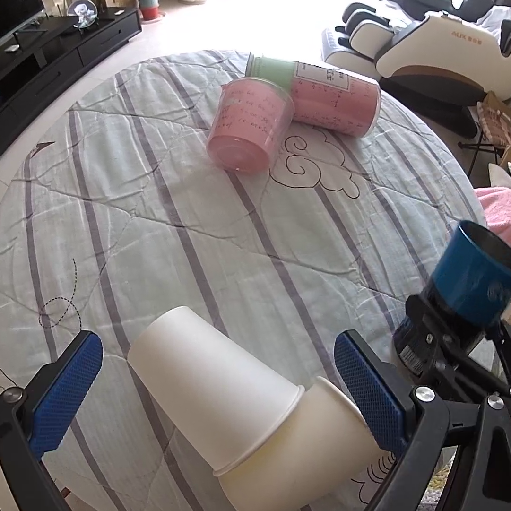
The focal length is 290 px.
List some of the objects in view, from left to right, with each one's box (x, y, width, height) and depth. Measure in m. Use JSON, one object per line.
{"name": "white paper cup", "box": [128, 306, 176, 170], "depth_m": 0.126}
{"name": "pink plastic cup", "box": [207, 78, 87, 95], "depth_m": 0.209}
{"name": "pink cylindrical can", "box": [246, 54, 135, 83], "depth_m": 0.225}

